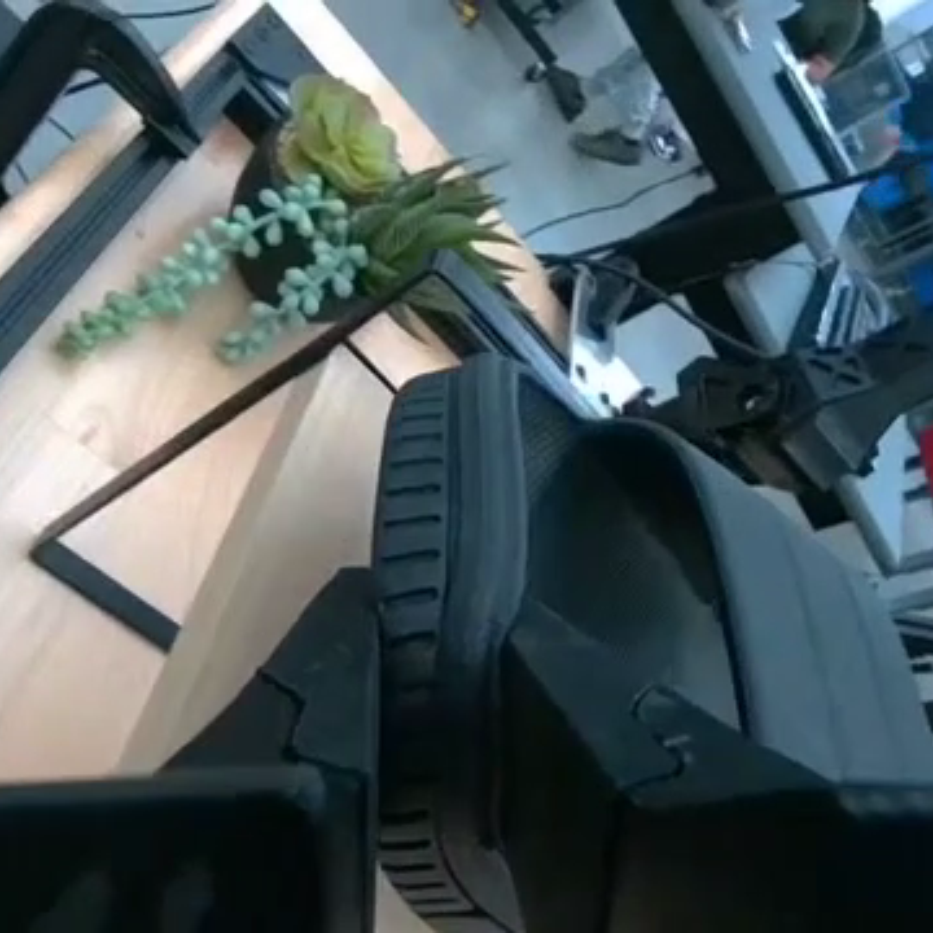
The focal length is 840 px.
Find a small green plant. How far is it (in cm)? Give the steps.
Position in the image: (335, 146)
Edges: (288, 119), (398, 158)
Apparent size = sqrt((398 - 288)^2 + (158 - 119)^2) = 117 px
Real size: about 5.4 cm
Distance = focal length * real size / apparent size = 840 * 5.4 / 117 = 38.8 cm
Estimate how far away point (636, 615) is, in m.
0.136
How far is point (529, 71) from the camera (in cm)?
325.3
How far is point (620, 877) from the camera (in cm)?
6.0
